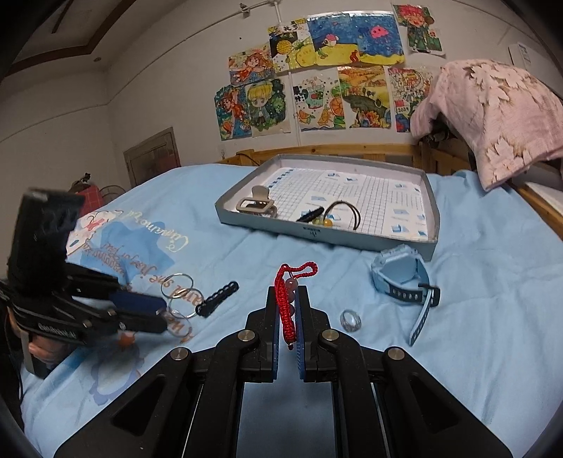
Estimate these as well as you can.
What is the distance between the camera and the spot at pixel (176,321) in millimeters?
Answer: 195mm
How far does the spot at pixel (441,118) lie from the point of view of this shot in millimeters?
Answer: 520mm
Is the spot at pixel (131,312) more in the foreground than the spot at pixel (257,248)? True or false?
Answer: True
Which would the camera see as farther away: the spot at pixel (329,312) or the spot at pixel (208,189)?
Answer: The spot at pixel (208,189)
Could you estimate how far the spot at pixel (244,132) is from the camera in millimeters?
Answer: 1253mm
Calculate the distance from the spot at pixel (208,189) to the spot at pixel (257,248). In millimeters, please.
Answer: 228mm
